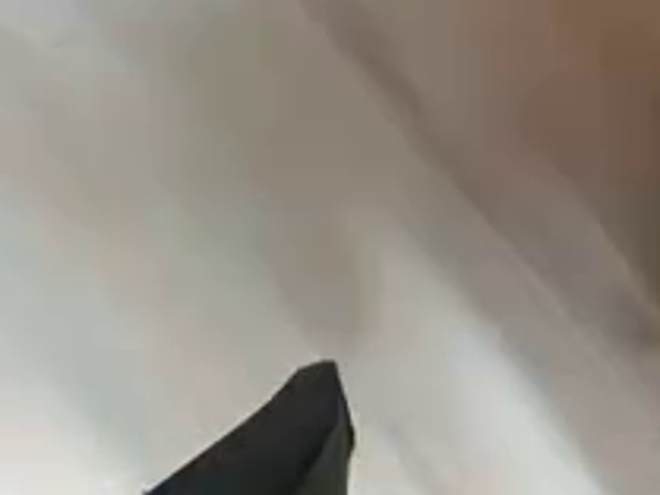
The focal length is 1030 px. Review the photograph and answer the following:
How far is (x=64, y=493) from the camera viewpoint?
0.131 meters

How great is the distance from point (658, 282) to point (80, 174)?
6.3 cm

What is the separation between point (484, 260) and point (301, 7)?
0.033 m

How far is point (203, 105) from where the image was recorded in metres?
0.106

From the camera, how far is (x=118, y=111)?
10.7 cm

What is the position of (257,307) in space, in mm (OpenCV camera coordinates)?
(-8, 7, 116)

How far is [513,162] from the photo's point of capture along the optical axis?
4.14 inches

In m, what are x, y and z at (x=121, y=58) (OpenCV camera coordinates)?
(-0.021, -0.019, 0.105)

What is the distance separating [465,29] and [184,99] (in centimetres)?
2.9

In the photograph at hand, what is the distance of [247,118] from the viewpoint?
106 mm

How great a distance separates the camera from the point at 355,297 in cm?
11.4

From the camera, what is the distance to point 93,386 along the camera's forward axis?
0.123 meters

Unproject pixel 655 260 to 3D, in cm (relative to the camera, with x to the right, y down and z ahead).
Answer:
(3.5, 0.1, 10.8)

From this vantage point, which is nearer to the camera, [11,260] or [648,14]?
[648,14]

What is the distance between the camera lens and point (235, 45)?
10.3 centimetres

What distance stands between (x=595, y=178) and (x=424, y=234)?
0.75 inches

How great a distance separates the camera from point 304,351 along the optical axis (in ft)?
0.387

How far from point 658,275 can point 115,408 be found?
0.214 ft
